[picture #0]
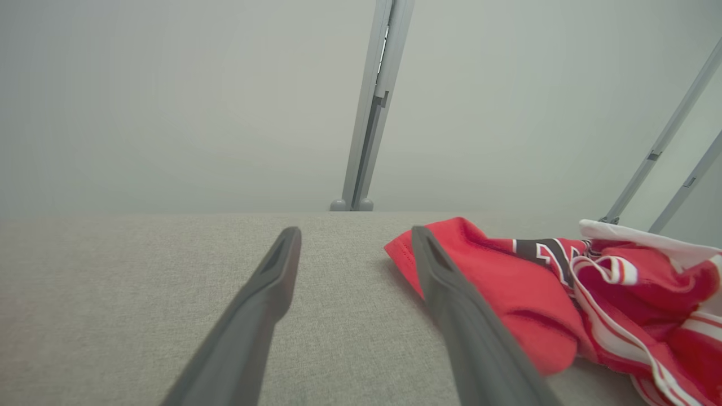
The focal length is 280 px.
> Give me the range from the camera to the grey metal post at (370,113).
I'd estimate 59.7 centimeters.
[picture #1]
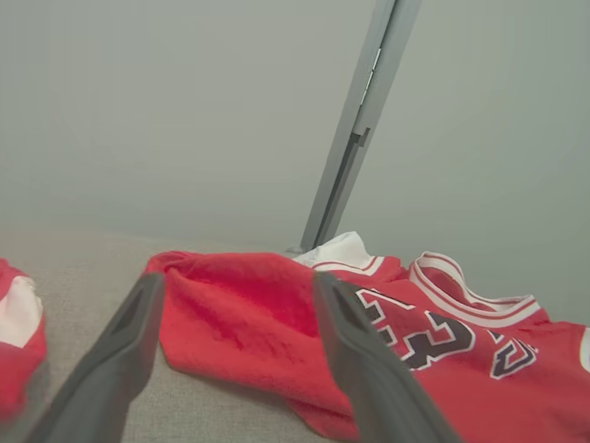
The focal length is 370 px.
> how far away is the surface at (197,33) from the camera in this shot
Estimated at 55.9 centimeters.
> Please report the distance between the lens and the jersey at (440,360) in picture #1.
About 27.2 centimeters from the camera.
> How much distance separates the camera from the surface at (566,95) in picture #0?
The camera is 69.6 centimeters from the surface at (566,95) in picture #0.
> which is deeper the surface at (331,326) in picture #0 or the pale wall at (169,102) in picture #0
The pale wall at (169,102) in picture #0 is more distant.
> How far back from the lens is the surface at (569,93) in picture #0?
69.8 centimeters, roughly.
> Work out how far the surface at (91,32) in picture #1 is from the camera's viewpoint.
51.7 centimeters, roughly.
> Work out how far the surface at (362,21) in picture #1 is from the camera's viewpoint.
Its depth is about 61.8 centimeters.
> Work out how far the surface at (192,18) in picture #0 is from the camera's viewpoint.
About 41.8 centimeters from the camera.
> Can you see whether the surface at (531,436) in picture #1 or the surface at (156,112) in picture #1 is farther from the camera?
It's the surface at (156,112) in picture #1.
